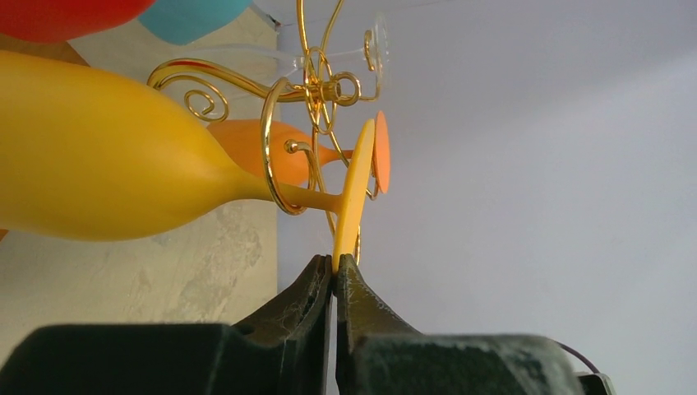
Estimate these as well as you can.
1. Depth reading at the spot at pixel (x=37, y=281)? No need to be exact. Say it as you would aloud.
Thirty-five centimetres
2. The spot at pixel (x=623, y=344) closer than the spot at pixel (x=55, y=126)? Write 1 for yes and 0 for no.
0
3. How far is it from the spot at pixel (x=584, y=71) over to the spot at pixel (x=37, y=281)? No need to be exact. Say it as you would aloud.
Ninety-five centimetres
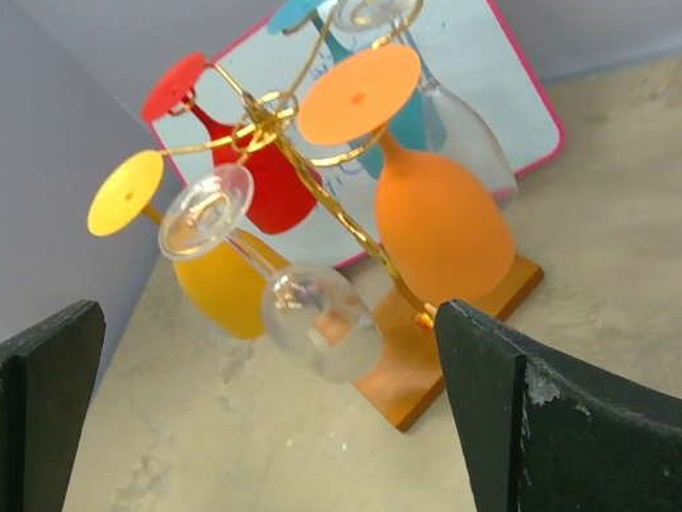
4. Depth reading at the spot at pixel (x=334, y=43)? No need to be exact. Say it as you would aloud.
Forty-seven centimetres
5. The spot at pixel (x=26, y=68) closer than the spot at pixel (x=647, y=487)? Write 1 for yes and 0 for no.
0
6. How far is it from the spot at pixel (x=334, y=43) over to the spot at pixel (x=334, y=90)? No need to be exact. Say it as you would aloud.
Seventeen centimetres
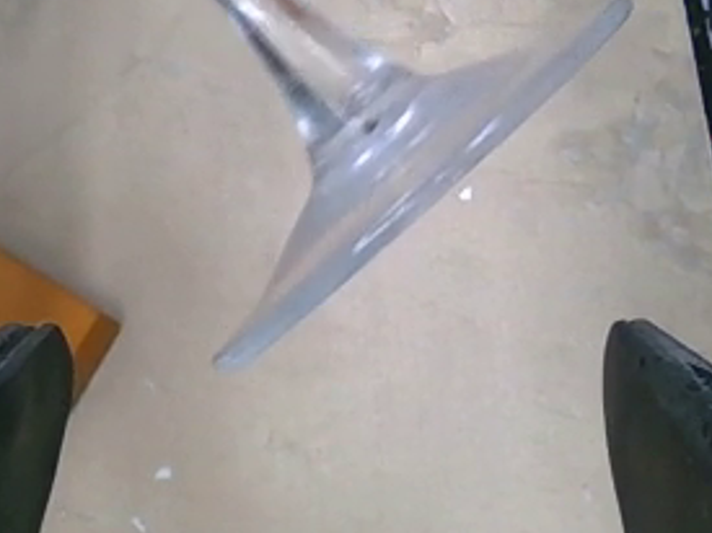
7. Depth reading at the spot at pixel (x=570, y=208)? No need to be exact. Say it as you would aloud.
Forty-three centimetres
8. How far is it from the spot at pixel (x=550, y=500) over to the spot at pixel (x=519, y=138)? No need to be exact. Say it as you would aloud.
Fourteen centimetres
